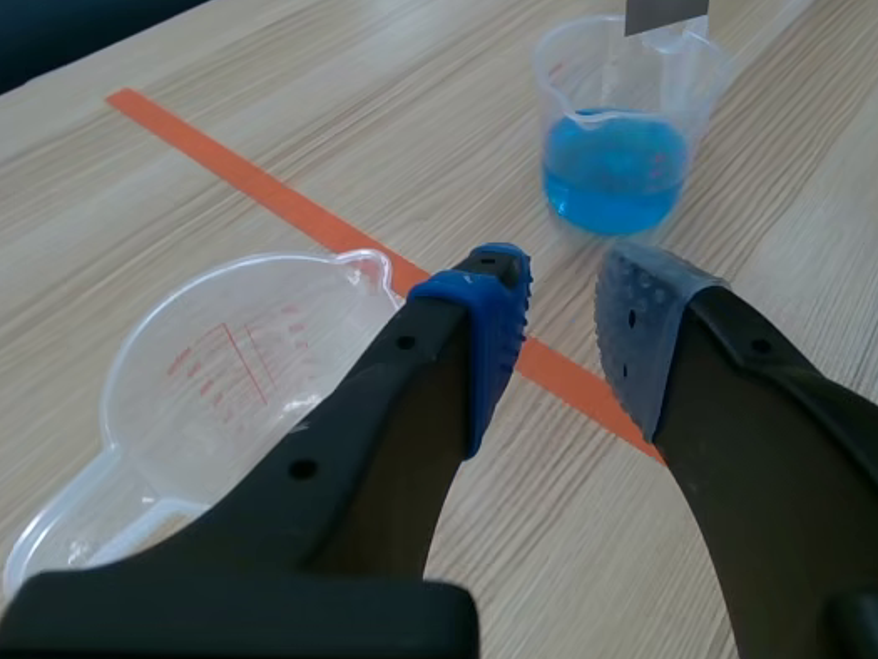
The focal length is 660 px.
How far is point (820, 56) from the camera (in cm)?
49.0
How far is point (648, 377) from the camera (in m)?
0.128
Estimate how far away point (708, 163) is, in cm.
40.4
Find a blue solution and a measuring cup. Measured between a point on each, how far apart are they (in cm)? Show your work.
Blue solution: at (616, 173), depth ~ 31.9 cm
Measuring cup: at (233, 360), depth ~ 23.5 cm
Gap in the image plane ~ 17.2 cm
Depth gap = 31.9 - 23.5 = 8.4 cm
Straight-line distance = sqrt(gap in the image plane**2 + depth gap**2) = sqrt(17.2**2 + 8.4**2) = 19.1 cm
